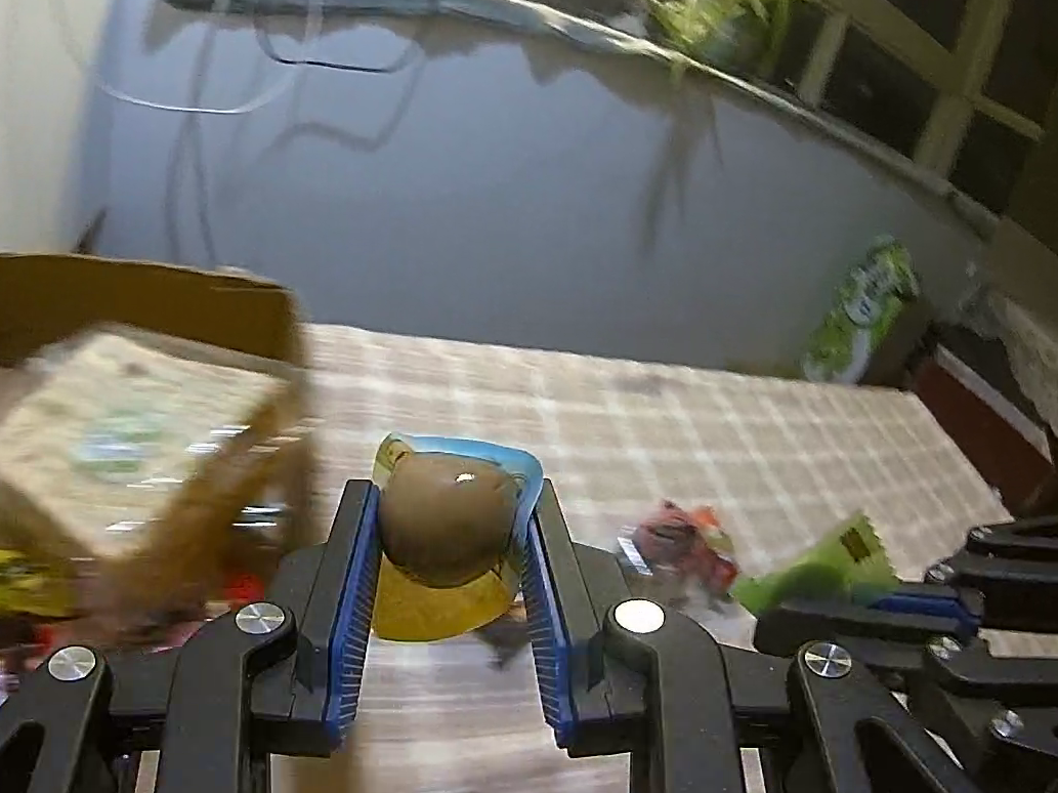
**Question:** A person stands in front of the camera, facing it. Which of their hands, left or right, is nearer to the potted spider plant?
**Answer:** left

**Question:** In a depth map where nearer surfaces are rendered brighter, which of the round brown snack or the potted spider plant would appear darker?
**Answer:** the potted spider plant

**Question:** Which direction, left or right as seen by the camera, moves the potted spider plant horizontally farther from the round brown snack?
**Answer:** right

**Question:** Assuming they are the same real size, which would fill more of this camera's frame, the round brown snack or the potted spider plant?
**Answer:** the round brown snack

